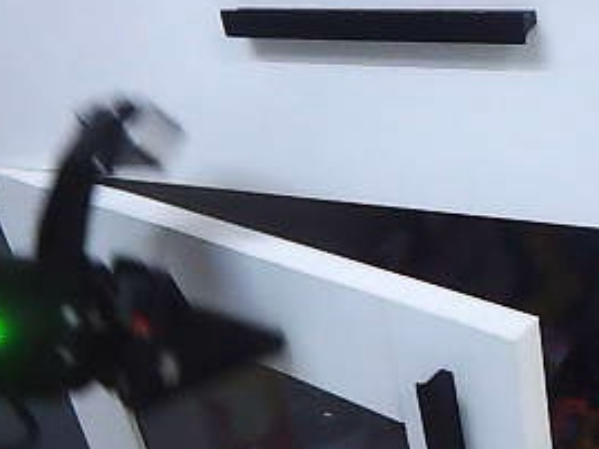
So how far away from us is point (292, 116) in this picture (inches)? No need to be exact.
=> About 19 in.
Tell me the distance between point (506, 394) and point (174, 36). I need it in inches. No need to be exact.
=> About 10 in.
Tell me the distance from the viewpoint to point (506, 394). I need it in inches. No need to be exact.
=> About 15 in.
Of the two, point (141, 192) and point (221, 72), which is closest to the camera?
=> Point (221, 72).
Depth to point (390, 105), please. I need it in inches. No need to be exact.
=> About 18 in.
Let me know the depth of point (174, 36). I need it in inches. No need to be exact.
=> About 20 in.
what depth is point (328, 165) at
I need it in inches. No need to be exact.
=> About 20 in.
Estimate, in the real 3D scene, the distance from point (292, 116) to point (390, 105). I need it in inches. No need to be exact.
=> About 2 in.
